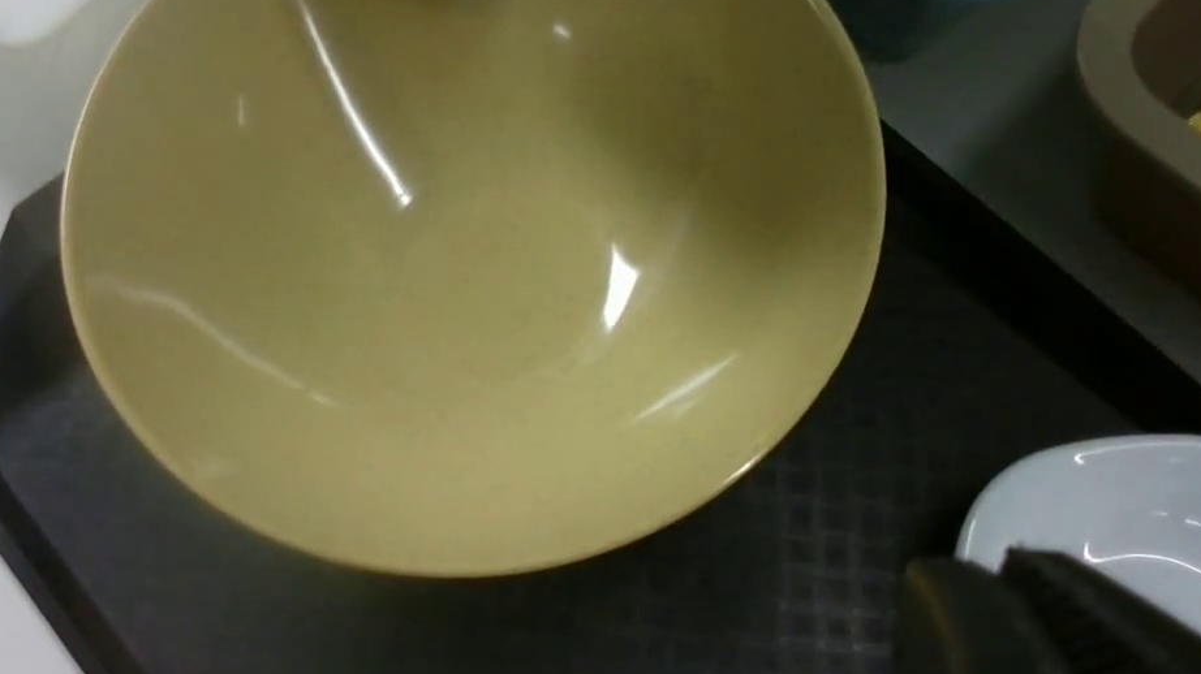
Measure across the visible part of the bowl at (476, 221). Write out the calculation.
True size ≈ 20.9 cm
Edge pixels: (64, 266), (881, 168)
Apparent size = sqrt((881 - 64)^2 + (266 - 168)^2) = 823 px
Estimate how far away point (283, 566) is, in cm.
36.4
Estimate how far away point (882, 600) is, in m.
0.348
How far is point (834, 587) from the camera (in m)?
0.350
